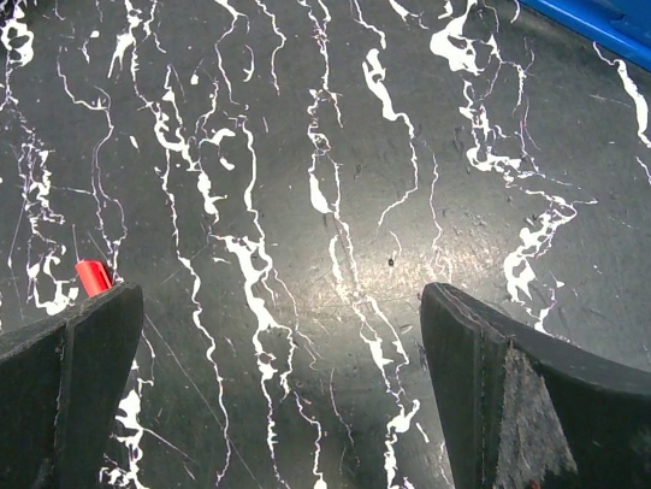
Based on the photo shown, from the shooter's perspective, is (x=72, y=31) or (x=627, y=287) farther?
(x=72, y=31)

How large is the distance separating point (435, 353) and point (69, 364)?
93 millimetres

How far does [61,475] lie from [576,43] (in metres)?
0.338

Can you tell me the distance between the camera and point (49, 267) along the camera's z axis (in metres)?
0.303

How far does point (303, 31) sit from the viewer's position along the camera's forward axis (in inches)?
12.52

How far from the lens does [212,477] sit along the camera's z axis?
268 millimetres

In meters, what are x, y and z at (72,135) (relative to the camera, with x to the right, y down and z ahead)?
(-0.177, -0.076, 0.321)

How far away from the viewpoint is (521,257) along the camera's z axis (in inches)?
10.81

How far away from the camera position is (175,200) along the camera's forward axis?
0.995 feet

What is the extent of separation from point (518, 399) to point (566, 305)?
20.5cm

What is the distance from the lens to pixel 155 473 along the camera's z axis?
0.271 metres

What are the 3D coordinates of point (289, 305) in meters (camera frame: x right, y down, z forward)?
(-0.022, 0.036, 0.283)

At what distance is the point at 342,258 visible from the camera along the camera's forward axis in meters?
0.285

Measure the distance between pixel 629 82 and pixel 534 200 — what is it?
0.310ft

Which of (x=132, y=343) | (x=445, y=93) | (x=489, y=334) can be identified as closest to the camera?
(x=489, y=334)

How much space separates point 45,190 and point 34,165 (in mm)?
22

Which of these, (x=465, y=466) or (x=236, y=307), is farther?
(x=236, y=307)

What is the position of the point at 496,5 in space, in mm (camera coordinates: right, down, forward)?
(111, -155, 307)

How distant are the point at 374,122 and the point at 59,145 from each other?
21.8cm

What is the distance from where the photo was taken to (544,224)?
10.90 inches

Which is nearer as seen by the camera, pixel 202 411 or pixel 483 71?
pixel 202 411

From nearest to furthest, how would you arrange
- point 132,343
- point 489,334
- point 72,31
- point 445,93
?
point 489,334, point 132,343, point 445,93, point 72,31

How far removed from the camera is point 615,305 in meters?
0.264
